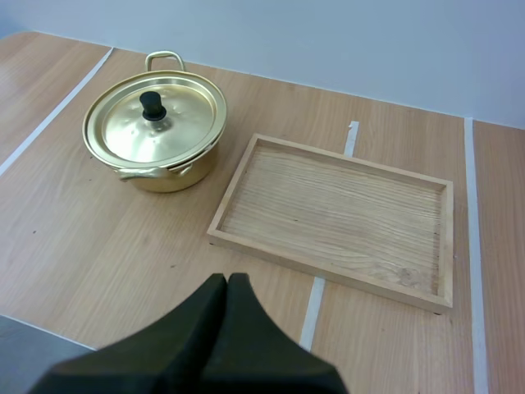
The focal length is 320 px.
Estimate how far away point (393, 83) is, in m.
0.475
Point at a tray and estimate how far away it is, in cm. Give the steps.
Pixel: (336, 209)
Edge pixels: (231, 182), (453, 250)
Size in the image = √((453 − 231)² + (250 − 182)²) = 232 px
Physical size ≈ 26.2 cm
Depth = focal length × physical size / size in the image = 320 × 26.2 / 232 = 36.1 cm
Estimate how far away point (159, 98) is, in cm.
36.2
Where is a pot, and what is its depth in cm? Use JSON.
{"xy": [177, 135], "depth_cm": 36.4}
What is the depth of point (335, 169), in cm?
42.0
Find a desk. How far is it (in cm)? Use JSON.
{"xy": [99, 246], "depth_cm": 37.2}
